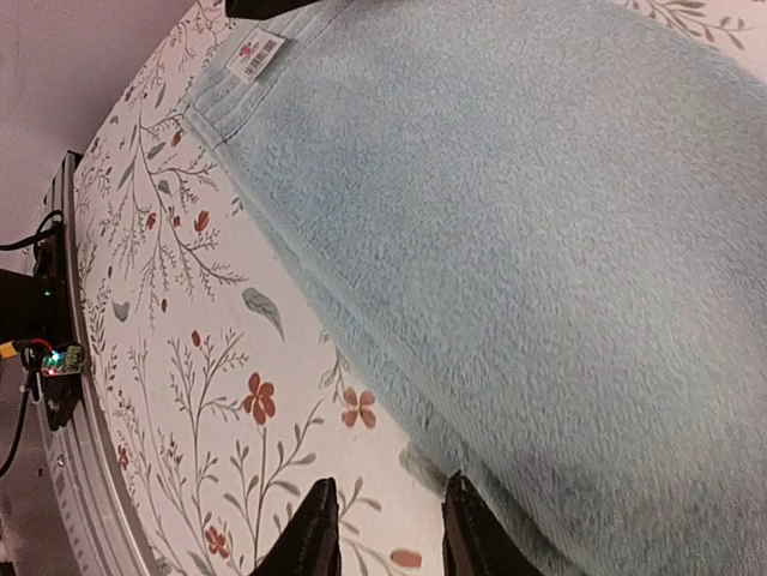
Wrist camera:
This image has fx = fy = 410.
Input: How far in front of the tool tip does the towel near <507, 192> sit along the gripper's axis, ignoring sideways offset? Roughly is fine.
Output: Approx. 6 centimeters.
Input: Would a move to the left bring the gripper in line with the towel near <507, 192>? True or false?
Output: False
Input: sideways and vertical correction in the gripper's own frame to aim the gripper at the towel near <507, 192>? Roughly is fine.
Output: Right by 4 centimeters and up by 6 centimeters.
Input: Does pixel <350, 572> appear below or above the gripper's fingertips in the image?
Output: Below.
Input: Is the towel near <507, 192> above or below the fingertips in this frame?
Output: Above.
